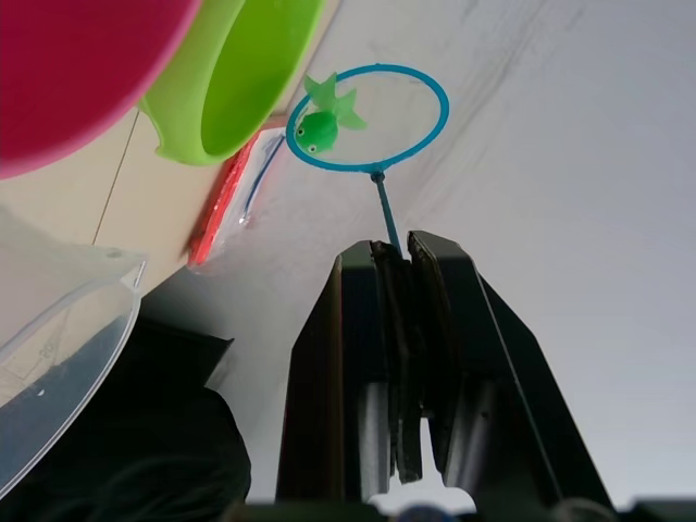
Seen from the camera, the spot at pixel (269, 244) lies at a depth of 77.2 centimeters.
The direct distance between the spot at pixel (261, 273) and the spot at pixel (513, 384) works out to 76.7 centimeters.
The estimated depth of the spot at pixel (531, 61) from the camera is 59.1 centimeters.
